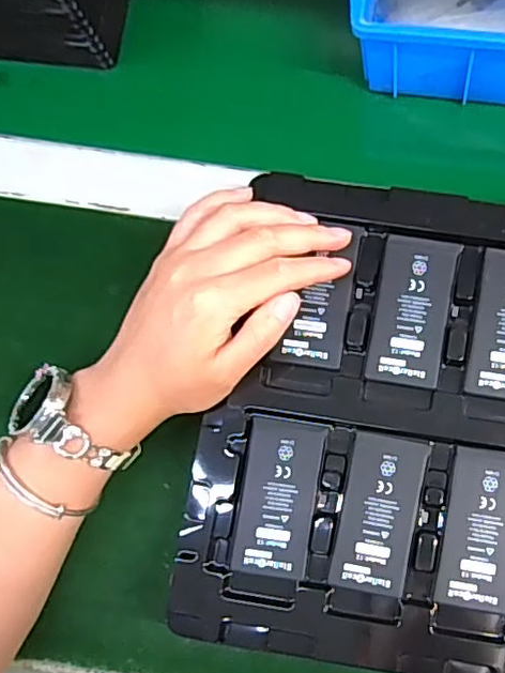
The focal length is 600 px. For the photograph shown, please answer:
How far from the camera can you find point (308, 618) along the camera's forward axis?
313 mm

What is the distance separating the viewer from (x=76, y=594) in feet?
1.273

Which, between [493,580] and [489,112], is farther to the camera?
[489,112]

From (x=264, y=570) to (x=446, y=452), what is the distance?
123 millimetres

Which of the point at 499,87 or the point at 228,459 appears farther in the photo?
the point at 499,87

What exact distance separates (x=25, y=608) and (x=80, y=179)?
0.281m

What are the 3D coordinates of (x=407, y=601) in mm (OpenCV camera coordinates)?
(84, 147, 304)

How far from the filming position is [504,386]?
0.322m

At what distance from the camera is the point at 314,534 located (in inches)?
12.94

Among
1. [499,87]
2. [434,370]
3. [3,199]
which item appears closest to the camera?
[434,370]

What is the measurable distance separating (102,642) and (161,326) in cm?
20.1

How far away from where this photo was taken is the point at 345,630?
307 millimetres

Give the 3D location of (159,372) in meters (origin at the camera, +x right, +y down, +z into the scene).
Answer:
(-0.046, 0.023, 0.346)

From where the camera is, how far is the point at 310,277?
34.6cm

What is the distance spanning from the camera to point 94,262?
45.1 centimetres

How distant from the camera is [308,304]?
36.5cm

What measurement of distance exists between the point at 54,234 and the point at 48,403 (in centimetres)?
14.9

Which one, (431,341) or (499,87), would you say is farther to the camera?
(499,87)

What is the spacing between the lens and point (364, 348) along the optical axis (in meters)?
0.351

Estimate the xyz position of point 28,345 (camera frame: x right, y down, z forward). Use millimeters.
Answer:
(-140, 11, 441)

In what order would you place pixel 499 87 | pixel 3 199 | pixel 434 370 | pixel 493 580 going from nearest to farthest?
pixel 493 580, pixel 434 370, pixel 499 87, pixel 3 199

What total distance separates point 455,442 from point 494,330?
0.070 meters

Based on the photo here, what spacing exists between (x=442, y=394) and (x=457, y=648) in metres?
0.142
